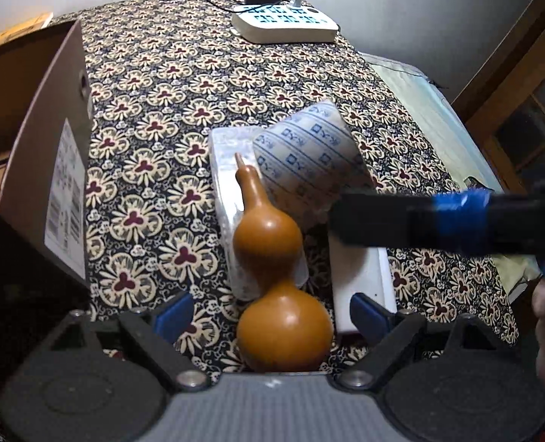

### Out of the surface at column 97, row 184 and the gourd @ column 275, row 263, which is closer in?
gourd @ column 275, row 263

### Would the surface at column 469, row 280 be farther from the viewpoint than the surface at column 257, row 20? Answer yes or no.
No.

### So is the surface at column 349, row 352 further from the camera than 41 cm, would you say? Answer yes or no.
No.

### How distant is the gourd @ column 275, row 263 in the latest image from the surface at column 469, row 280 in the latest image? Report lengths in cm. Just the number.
24.2

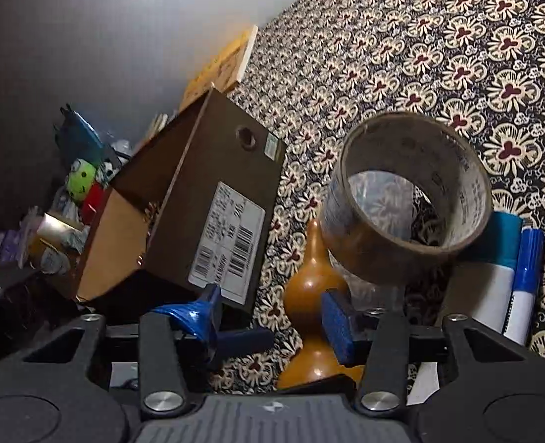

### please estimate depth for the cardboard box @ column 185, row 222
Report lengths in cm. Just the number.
30.9

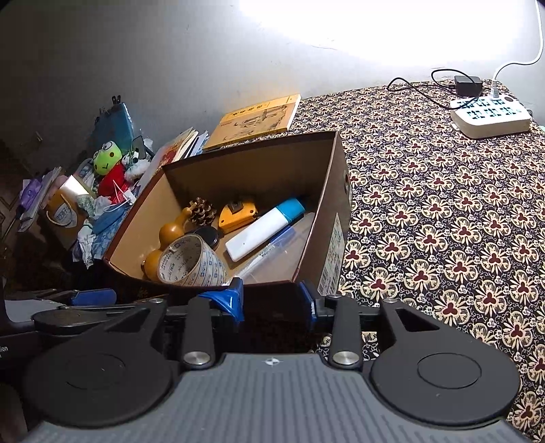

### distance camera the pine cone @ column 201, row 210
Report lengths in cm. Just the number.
42.1

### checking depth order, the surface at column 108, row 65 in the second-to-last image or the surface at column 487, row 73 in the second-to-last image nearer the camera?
surface at column 487, row 73 in the second-to-last image

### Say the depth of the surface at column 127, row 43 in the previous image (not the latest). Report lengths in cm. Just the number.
77.0

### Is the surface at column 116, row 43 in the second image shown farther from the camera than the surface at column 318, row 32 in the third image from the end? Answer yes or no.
Yes.

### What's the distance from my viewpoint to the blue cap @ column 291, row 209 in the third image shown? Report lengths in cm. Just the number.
35.7

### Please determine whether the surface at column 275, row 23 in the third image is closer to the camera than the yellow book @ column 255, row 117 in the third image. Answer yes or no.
Yes.

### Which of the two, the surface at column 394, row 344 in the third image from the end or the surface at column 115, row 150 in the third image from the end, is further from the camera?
surface at column 115, row 150 in the third image from the end

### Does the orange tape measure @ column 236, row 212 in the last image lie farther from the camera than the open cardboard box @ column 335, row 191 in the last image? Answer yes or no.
Yes.

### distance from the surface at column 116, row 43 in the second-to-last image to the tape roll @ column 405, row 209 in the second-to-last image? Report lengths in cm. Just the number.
82.3

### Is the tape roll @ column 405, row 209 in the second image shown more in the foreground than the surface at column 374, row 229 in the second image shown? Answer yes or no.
No.

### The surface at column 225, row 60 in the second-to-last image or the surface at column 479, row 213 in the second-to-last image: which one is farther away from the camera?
surface at column 225, row 60 in the second-to-last image

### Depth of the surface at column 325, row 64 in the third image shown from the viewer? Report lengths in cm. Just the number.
55.0

